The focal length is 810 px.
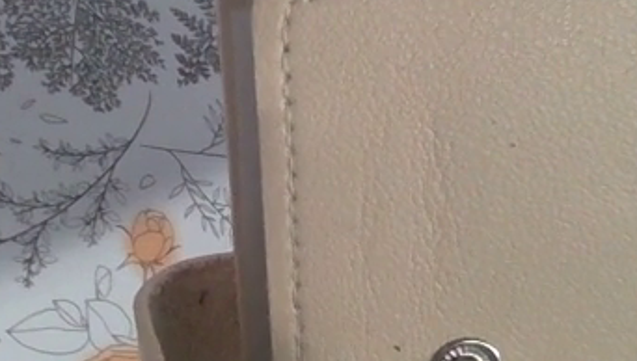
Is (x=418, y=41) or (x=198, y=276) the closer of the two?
(x=418, y=41)

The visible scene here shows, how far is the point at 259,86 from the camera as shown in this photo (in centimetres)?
9.0

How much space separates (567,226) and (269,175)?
38mm

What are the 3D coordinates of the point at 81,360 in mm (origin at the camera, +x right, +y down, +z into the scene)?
(-73, 55, 241)

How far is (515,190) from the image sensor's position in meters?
0.101

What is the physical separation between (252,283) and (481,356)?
1.23 inches

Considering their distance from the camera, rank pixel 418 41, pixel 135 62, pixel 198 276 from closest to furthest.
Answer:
1. pixel 418 41
2. pixel 198 276
3. pixel 135 62

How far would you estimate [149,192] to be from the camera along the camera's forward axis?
0.277 metres

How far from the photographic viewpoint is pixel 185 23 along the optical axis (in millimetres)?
312

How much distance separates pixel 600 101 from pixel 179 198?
0.660ft

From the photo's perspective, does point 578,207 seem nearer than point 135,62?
Yes

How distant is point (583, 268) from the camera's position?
107 mm

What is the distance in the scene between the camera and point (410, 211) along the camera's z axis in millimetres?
99

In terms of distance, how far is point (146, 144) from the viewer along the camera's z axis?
28.2 centimetres

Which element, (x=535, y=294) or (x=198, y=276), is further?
(x=198, y=276)

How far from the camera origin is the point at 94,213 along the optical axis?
261mm

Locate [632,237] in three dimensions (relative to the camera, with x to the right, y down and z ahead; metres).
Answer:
(0.039, 0.007, 0.107)

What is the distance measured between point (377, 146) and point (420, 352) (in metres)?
0.028

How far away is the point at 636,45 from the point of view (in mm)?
99

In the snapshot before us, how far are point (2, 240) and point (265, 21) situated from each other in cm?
17.9

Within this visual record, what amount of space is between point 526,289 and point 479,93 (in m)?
0.026

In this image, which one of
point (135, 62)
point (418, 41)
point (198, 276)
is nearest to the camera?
point (418, 41)

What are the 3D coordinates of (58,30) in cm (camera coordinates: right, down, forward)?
(-9.2, -5.3, 27.4)
